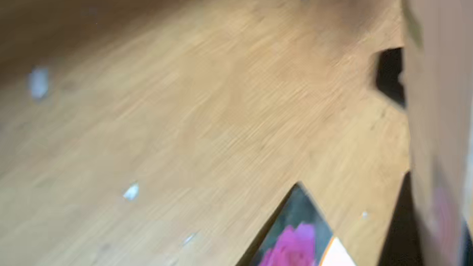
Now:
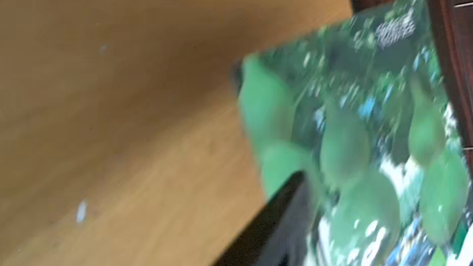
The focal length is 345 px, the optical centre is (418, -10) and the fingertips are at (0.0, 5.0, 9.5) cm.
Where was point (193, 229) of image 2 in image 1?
[243, 116]
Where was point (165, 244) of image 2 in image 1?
[202, 132]
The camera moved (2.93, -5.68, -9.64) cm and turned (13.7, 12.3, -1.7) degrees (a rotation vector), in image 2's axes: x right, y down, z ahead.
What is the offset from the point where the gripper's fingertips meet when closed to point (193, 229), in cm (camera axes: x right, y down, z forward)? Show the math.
Match in image 1: (243, 116)
Lens distortion: small
Corrected for the turn = (243, 116) rotated by (-13.7, -12.3, 1.7) degrees = (94, 245)
Disparity in x = 94 − 193 = -99 px
Pixels from centre = 94 − 418 = -324 px
Depth = (focal length × move right − pixels from centre × move ahead) ÷ disparity = (345 × 2.93 − (-324) × (-9.64)) ÷ (-99) = (1010.85 − 3123.36) ÷ (-99) = -2112.51 ÷ (-99) = 21.3 cm
Right of the camera ≈ -14.0 cm
Down from the camera ≈ 13.9 cm
From the fingertips = (right, down, depth) − fingertips = (-14.0, 13.9, 21.3) − (0.0, 5.0, 9.5) = (-14.0, 8.9, 11.8) cm
If I closed now, would that point be between the fingertips? no
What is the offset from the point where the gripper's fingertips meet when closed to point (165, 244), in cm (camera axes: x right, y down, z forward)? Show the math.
Match in image 1: (202, 132)
Lens distortion: small
Corrected for the turn = (202, 132) rotated by (-13.7, -12.3, 1.7) degrees = (22, 276)
Disparity in x = 22 − 165 = -143 px
Pixels from centre = 22 − 418 = -396 px
Depth = (focal length × move right − pixels from centre × move ahead) ÷ disparity = (345 × 2.93 − (-396) × (-9.64)) ÷ (-143) = (1010.85 − 3817.44) ÷ (-143) = -2806.59 ÷ (-143) = 19.6 cm
Right of the camera ≈ -14.4 cm
Down from the camera ≈ 13.5 cm
From the fingertips = (right, down, depth) − fingertips = (-14.4, 13.5, 19.6) − (0.0, 5.0, 9.5) = (-14.4, 8.5, 10.1) cm
If I closed now, would that point be between the fingertips? no
